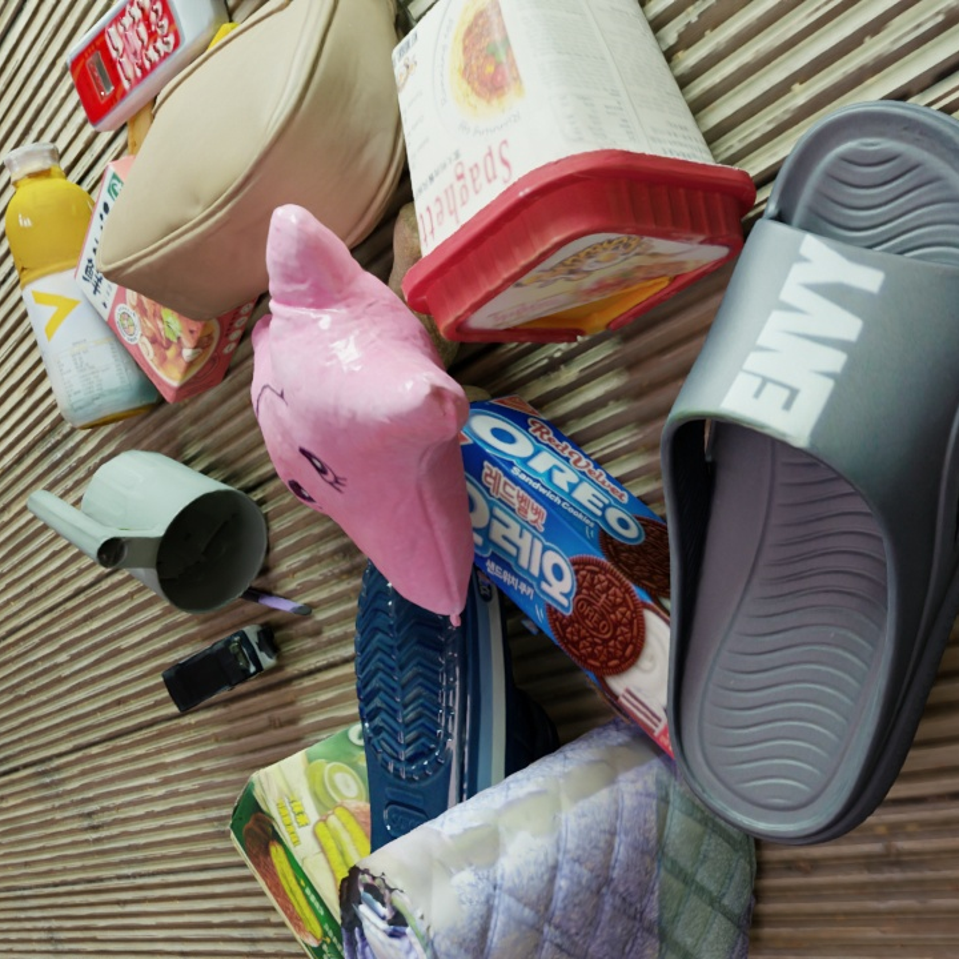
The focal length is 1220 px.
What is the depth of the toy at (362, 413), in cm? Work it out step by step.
Edge pixels: (282, 207), (456, 624)
True span ~ 19.2 cm
Span in pixels = sqrt((456 - 282)**2 + (624 - 207)**2) = 452 px
Depth = focal length * true span / span in pixels = 1220 * 19.2 / 452 = 51.8 cm
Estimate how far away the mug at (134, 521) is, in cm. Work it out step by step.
Edge pixels: (38, 491), (235, 600)
True span ~ 14.5 cm
Span in pixels = sqrt((235 - 38)**2 + (600 - 491)**2) = 225 px
Depth = focal length * true span / span in pixels = 1220 * 14.5 / 225 = 78.6 cm
